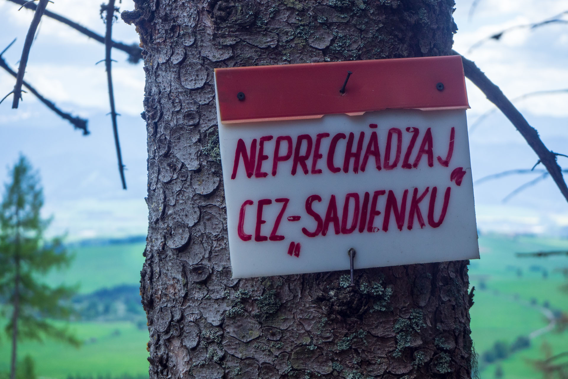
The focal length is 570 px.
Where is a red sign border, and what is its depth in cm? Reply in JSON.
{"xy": [327, 86], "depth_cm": 64.8}
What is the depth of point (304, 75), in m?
0.646
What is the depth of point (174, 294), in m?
0.701
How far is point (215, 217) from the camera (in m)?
0.678
